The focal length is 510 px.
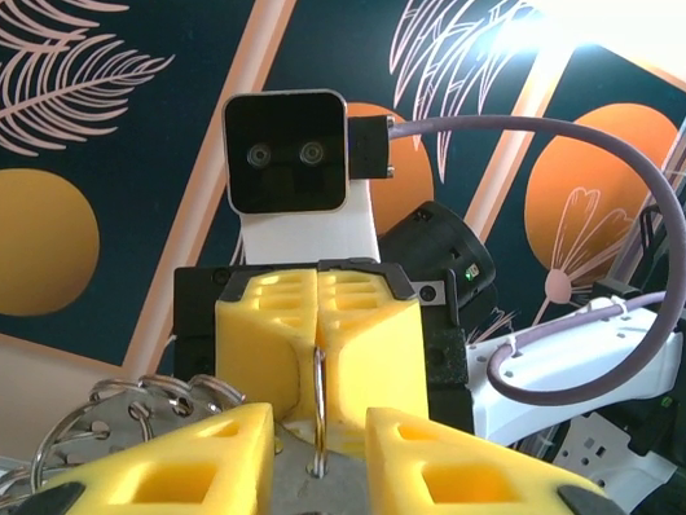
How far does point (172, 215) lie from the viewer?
603mm

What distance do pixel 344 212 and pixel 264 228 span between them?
1.21 inches

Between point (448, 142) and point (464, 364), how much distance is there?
0.52 metres

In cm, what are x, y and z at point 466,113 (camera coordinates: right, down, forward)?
(15.6, -18.3, 65.3)

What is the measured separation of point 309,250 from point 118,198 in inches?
18.47

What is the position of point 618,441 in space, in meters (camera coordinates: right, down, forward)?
(0.209, 0.140, 0.404)

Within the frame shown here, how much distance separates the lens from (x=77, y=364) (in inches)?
24.33

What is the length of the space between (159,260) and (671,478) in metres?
0.54

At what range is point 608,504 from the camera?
6.4 centimetres

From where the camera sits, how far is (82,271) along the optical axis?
595mm

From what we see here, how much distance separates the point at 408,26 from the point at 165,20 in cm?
28.2

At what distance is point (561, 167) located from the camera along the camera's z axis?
705mm

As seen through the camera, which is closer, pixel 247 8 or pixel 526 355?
pixel 526 355

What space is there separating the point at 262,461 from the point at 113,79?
0.58 metres

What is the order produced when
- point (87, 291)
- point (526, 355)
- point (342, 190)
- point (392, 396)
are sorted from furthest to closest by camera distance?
point (87, 291) → point (526, 355) → point (342, 190) → point (392, 396)

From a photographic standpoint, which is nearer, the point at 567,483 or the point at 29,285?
the point at 567,483

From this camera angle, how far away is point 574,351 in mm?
342

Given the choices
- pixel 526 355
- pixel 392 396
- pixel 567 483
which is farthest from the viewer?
pixel 526 355

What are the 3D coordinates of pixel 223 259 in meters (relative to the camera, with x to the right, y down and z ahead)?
(-0.150, 0.002, 0.632)

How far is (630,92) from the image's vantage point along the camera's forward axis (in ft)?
2.29

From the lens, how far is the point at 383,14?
59.8 centimetres

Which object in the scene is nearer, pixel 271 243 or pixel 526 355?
pixel 271 243

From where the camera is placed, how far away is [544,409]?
33.0cm
